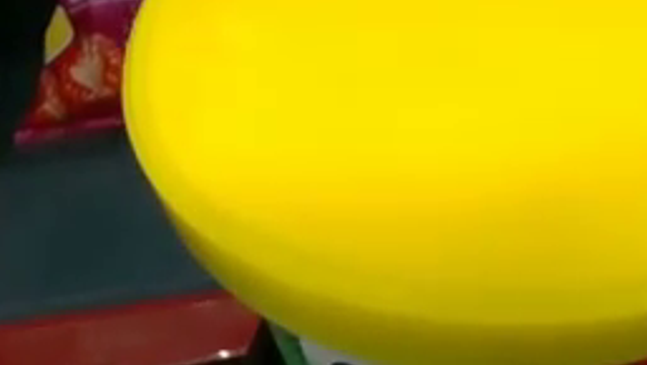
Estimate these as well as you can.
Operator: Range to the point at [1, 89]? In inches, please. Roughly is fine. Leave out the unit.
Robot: 25
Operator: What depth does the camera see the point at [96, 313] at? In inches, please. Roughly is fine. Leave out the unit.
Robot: 18
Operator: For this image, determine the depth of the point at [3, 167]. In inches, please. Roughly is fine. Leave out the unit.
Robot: 22
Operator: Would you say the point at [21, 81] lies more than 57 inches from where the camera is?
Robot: nope
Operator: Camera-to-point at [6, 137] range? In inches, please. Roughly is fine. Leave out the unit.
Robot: 24
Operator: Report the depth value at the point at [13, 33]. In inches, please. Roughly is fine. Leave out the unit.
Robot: 26
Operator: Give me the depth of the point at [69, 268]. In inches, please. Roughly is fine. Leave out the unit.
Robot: 19
